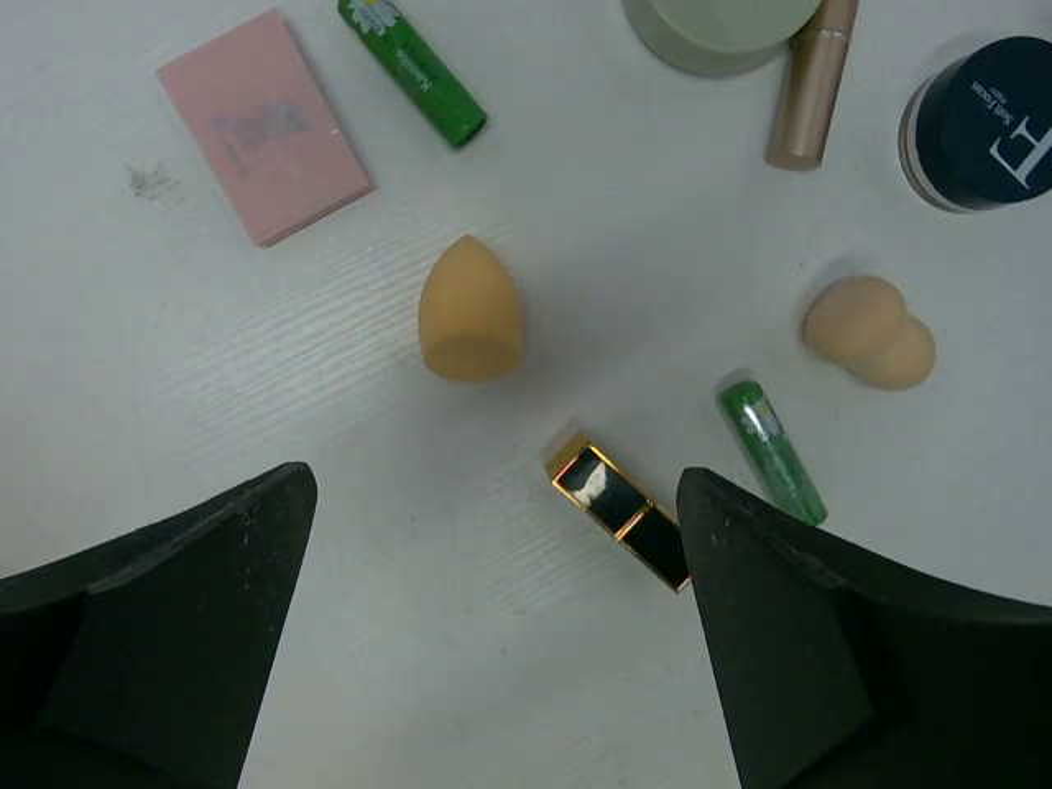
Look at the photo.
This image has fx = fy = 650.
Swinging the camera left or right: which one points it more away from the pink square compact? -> Right.
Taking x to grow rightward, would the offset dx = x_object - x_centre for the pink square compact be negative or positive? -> Negative.
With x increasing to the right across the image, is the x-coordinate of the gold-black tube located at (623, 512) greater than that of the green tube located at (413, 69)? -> Yes.
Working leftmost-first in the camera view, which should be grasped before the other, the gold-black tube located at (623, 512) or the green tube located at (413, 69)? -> The green tube.
